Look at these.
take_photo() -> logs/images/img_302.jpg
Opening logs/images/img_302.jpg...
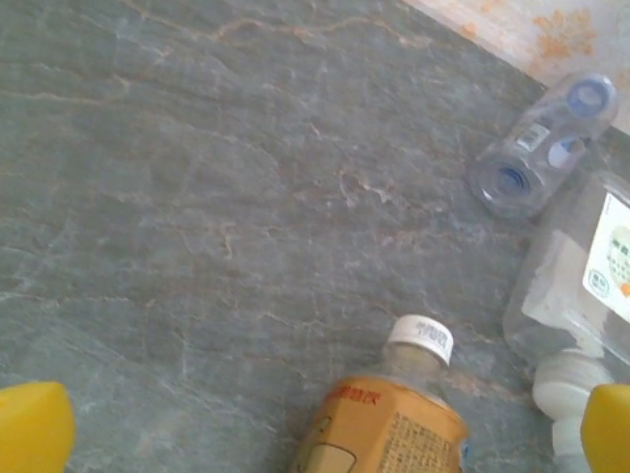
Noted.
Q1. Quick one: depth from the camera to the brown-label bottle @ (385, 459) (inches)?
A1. 7.4 inches

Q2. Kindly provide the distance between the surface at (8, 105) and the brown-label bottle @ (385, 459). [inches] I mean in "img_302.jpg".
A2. 10.2 inches

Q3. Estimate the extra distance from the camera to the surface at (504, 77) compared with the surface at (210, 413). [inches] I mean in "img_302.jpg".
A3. 8.3 inches

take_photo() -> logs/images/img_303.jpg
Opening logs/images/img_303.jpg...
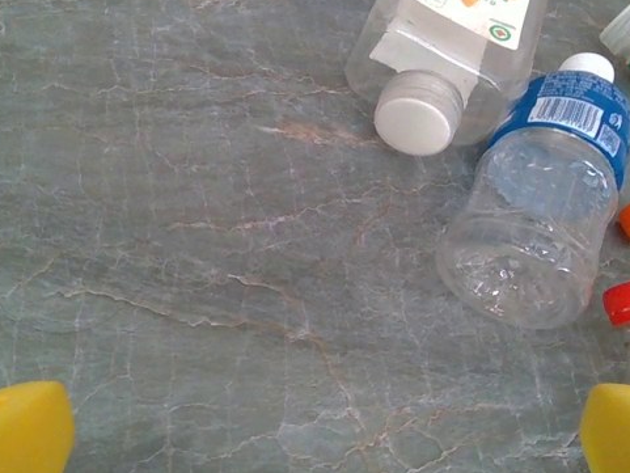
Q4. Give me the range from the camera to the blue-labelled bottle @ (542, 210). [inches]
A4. 8.5 inches

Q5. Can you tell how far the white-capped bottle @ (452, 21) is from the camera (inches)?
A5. 9.7 inches

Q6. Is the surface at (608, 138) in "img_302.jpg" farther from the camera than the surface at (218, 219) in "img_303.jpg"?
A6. Yes

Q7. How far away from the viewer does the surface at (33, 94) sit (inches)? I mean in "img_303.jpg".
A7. 9.0 inches

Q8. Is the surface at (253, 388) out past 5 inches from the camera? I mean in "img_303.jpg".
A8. Yes

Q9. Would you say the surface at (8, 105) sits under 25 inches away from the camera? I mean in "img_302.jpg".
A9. Yes

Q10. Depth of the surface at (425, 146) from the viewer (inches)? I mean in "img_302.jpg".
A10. 14.5 inches

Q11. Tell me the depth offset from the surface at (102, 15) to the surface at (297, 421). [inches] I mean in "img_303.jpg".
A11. -1.9 inches

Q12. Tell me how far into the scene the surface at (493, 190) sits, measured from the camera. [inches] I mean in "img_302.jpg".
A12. 13.5 inches

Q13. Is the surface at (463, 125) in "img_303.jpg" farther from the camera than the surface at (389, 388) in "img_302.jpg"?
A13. Yes

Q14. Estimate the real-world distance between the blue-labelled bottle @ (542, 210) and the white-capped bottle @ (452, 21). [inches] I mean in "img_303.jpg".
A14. 4.1 inches

